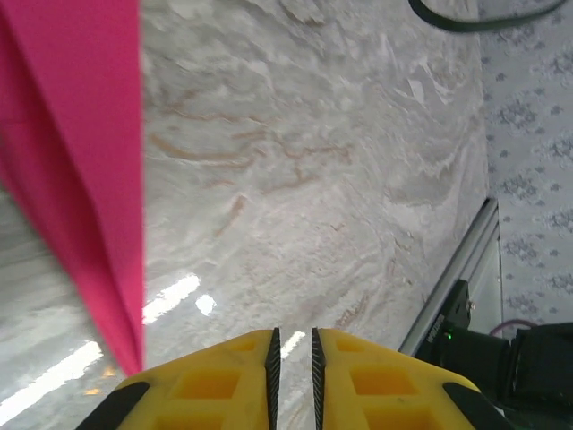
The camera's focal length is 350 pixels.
What is the distance between the camera and the surface at 17,200? Give it in cm. Digits only.
10.3

Is the paper at 85,170 more than 19 centimetres from where the picture was taken?
No.

Tell me how far into the scene the surface at 477,250 sits, measured from the camera. Give it in cm. Digits only.
50.3

Estimate the distance from the camera to the surface at 35,17. Give it in cm. Digits only.
10.2

I want the one farther from the camera, the surface at 138,111 or the surface at 251,297.
surface at 251,297

what depth is the surface at 239,60 at
Give it in cm. Digits only.
16.3

What is the Euclidean distance between the surface at 35,17 and the paper at 85,170? Give it in cm. Digits only.
4.6

